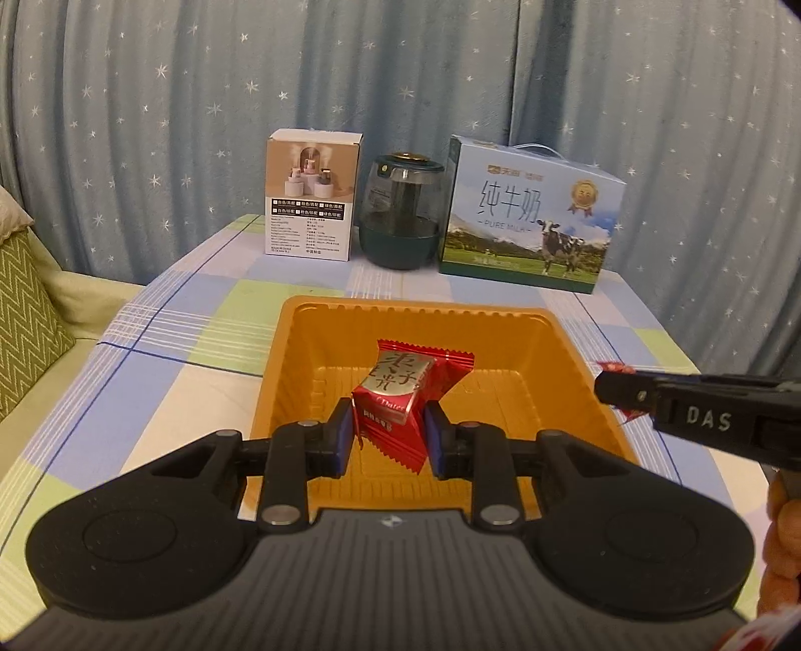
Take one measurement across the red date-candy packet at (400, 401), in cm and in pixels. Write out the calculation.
Real size ≈ 4.8 cm
Edge pixels: (377, 449), (428, 348)
Size in the image = √((428 - 377)² + (449 - 348)²) = 113 px
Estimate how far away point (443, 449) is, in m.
0.098
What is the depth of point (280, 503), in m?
0.063
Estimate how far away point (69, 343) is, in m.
0.731
